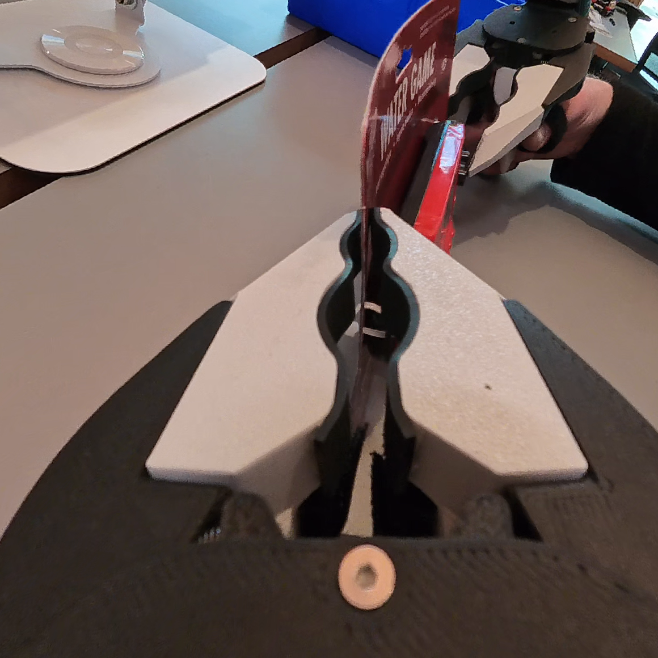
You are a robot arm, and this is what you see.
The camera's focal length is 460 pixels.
Depth of point x=385, y=248 from the viewer?
A. 12 cm B. 6 cm C. 23 cm

A

What is the depth value of point x=579, y=219?
A. 18 cm B. 38 cm

B

Determine whether point x=34, y=465 is located at a distance greater than 8 cm from the camera.
A. Yes B. No

A

depth of point x=395, y=385
A. 5 cm B. 19 cm C. 12 cm D. 8 cm

D

Depth of point x=250, y=40 from the viewer?
A. 69 cm B. 24 cm C. 41 cm

C

Estimate depth: point x=278, y=33.
A. 43 cm B. 10 cm C. 21 cm

A

